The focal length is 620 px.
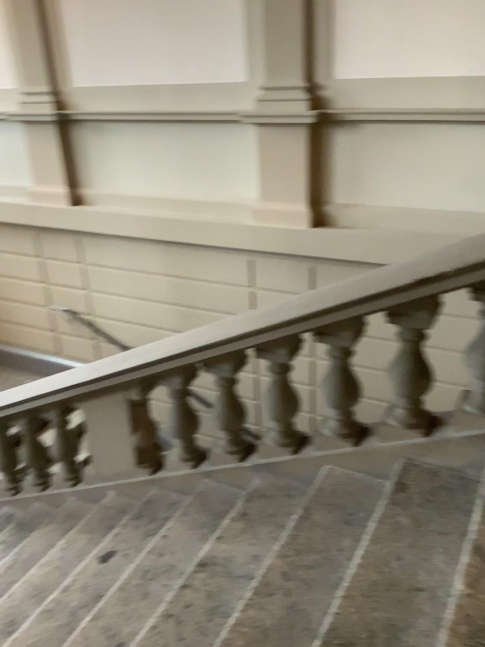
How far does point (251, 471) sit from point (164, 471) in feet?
2.04

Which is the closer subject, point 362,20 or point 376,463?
point 376,463

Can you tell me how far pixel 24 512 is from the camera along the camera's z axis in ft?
13.2

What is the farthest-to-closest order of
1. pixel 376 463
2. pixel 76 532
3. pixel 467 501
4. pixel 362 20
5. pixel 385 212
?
1. pixel 385 212
2. pixel 362 20
3. pixel 76 532
4. pixel 376 463
5. pixel 467 501

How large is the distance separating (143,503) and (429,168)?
3.19 metres

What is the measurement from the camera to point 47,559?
3.25 meters

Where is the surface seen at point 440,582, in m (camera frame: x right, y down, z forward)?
(0.63, 0.82, 1.98)

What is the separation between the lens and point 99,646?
2.35m

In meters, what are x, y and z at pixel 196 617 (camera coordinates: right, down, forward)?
(-0.17, 1.08, 2.26)

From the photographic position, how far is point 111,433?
11.7ft

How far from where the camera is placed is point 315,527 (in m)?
2.47

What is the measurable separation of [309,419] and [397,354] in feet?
1.83

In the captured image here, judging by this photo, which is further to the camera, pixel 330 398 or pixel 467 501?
pixel 330 398

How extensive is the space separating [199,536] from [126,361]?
0.97 meters

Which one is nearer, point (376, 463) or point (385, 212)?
point (376, 463)

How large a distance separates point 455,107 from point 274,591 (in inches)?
143

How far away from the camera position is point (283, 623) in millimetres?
2041

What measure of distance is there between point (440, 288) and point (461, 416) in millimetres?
610

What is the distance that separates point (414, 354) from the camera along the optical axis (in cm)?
245

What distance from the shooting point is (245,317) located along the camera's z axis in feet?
9.58

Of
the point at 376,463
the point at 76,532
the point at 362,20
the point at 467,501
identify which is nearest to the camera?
the point at 467,501

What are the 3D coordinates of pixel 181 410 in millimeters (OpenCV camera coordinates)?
(-318, 456, 3232)

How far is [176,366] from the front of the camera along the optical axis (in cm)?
301
